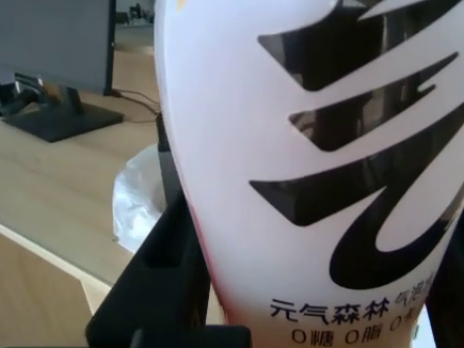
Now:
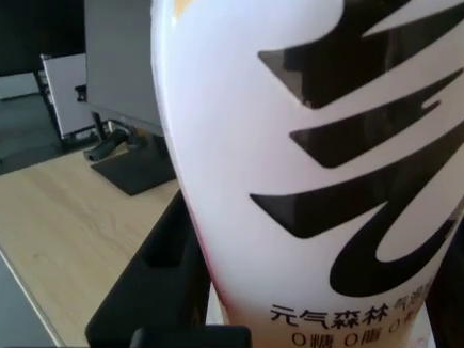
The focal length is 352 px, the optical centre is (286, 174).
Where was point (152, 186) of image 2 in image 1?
[72, 135]
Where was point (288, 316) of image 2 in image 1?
on the gripper
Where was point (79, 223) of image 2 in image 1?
[3, 161]
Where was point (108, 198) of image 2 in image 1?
[27, 144]
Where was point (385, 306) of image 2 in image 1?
on the gripper
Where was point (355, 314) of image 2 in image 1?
on the gripper
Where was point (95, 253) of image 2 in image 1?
[25, 179]
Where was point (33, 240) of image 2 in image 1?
out of view
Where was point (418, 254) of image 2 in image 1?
on the gripper
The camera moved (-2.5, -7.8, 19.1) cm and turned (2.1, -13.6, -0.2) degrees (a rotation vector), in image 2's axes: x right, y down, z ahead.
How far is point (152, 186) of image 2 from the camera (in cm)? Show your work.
In image 1: (72, 135)
Lens distortion: small
Without the rotation = (72, 135) rotated by (-2.1, 13.6, 0.2) degrees = (174, 151)
Parallax in y = 151 - 186 = -35 px
Pixels from centre = 151 - 174 = -23 px
Depth = (focal length × move down - pixels from centre × move ahead) / parallax = (352 × (-7.8) - (-23) × 19.1) / (-35) = (-2745.6 - (-439.3)) / (-35) = -2306.3 / (-35) = 65.9 cm
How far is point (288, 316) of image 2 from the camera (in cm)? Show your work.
In image 1: it moves with the camera, so can't triangulate
Estimated depth ≈ 7.6 cm
